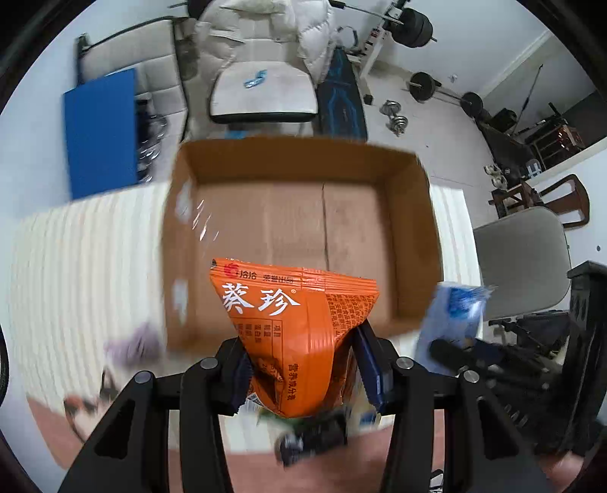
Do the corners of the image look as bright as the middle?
No, some of the corners are dark, with a curved black edge around the view.
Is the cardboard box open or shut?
Open
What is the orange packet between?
It is between the two black jaws of the gripper.
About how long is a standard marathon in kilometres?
About 42 kilometres
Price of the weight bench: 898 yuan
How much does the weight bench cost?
898 yuan
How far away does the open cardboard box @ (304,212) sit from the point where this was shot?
Approx. 37.4 cm.
